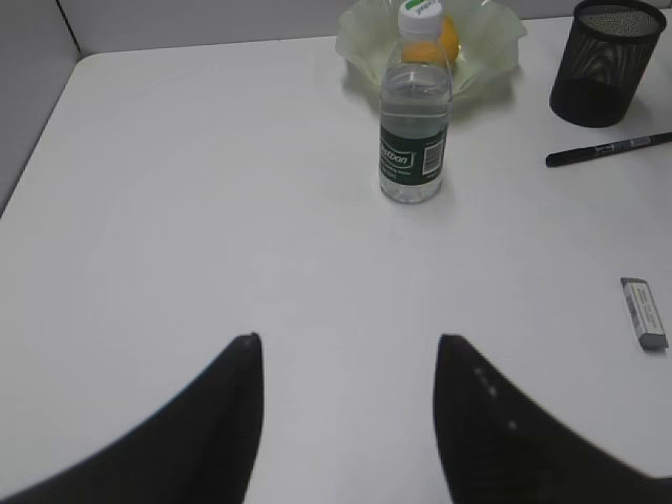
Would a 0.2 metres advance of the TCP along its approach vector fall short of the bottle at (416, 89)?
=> yes
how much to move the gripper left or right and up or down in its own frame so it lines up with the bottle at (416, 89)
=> To line the gripper up with the bottle at (416, 89) in its own frame, it should move 6 centimetres to the right and 4 centimetres up.
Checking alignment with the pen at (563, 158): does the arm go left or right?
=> Right!
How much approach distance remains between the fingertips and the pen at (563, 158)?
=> Close to 39 centimetres.
